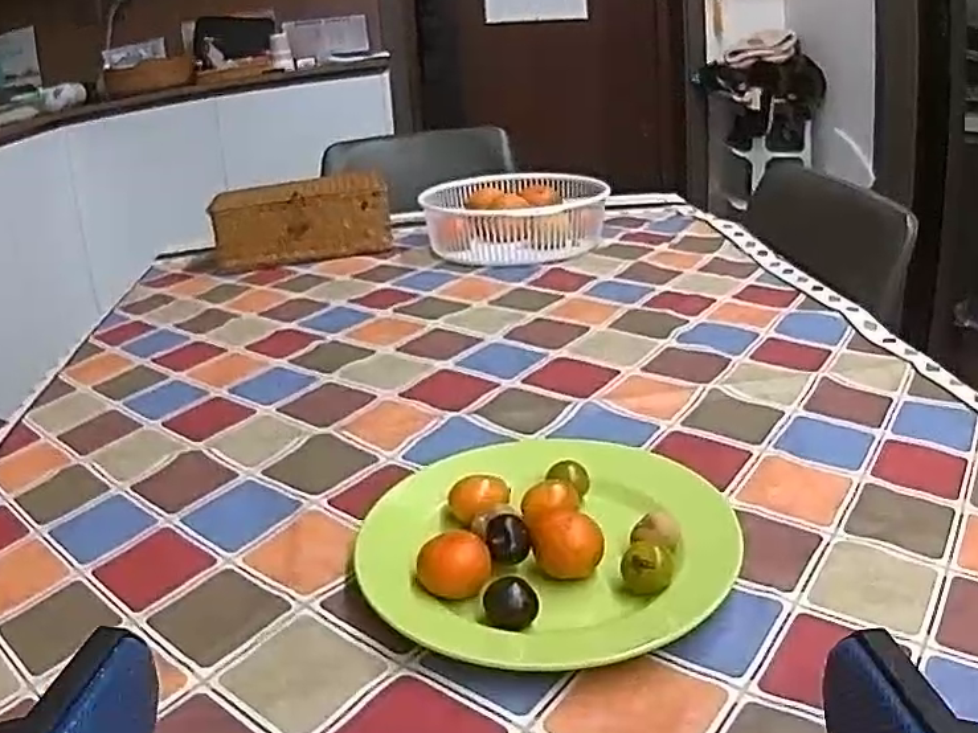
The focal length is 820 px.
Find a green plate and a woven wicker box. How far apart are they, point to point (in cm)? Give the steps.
Green plate: pixel (590, 623), depth ≈ 40.9 cm
Woven wicker box: pixel (311, 217), depth ≈ 109.5 cm
Difference in the image plane ≈ 47.9 cm
Depth difference = 109.5 − 40.9 = 68.6 cm
Distance = √(difference in the image plane² + depth difference²) = √(47.9² + 68.6²) = 83.7 cm
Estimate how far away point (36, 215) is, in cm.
169.5
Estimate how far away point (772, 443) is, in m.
0.574
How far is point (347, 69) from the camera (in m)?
2.002
